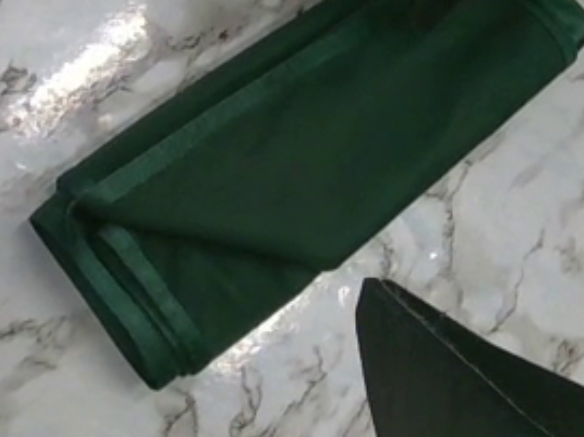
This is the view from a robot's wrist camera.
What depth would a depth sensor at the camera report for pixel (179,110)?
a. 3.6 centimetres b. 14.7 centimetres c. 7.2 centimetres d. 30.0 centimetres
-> d
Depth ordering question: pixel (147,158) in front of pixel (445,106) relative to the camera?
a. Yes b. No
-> a
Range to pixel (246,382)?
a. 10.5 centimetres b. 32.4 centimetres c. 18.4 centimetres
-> b
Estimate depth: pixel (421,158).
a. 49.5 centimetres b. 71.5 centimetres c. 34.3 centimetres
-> c
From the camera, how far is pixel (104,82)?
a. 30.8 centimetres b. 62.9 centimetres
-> a
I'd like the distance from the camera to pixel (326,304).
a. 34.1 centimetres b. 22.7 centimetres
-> a
